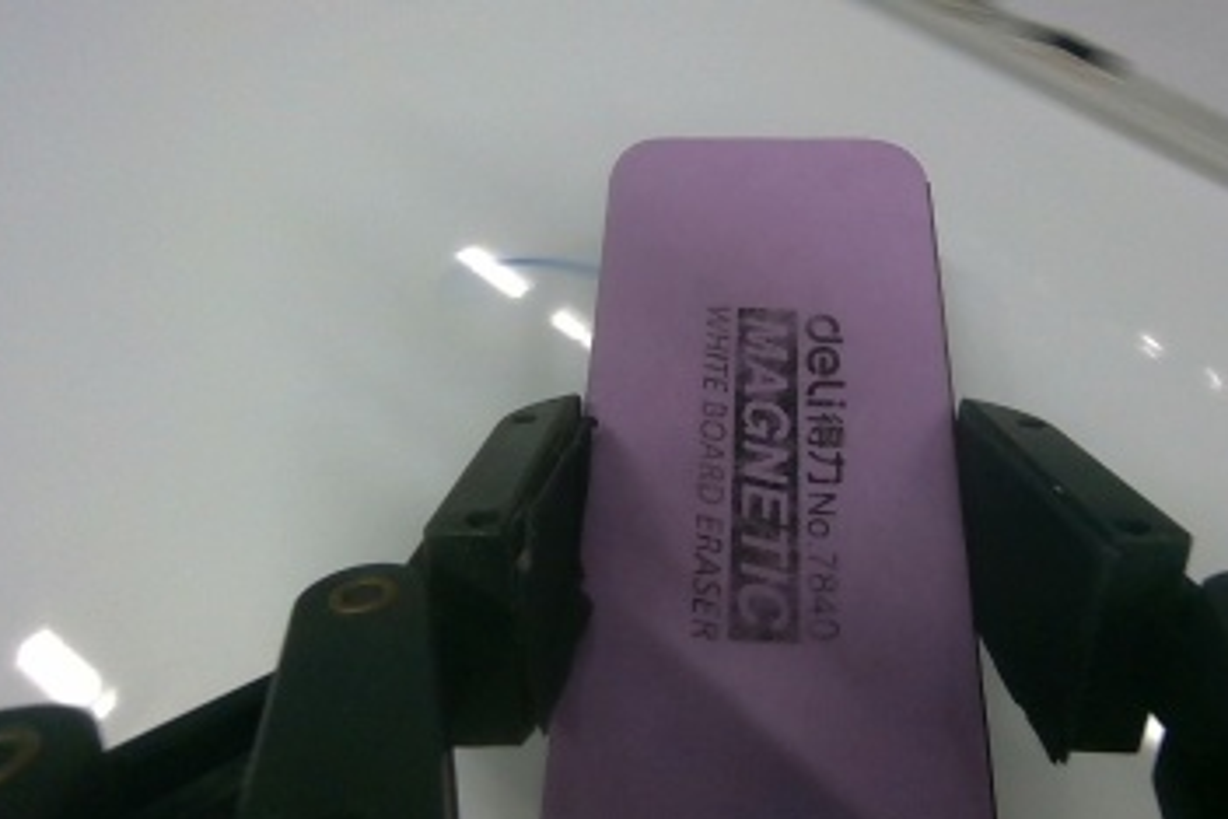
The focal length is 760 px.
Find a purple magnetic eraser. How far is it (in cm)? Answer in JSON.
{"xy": [767, 715], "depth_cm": 7.7}
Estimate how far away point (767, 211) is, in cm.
9.9
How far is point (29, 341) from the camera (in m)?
0.135
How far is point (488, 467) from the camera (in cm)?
7.7
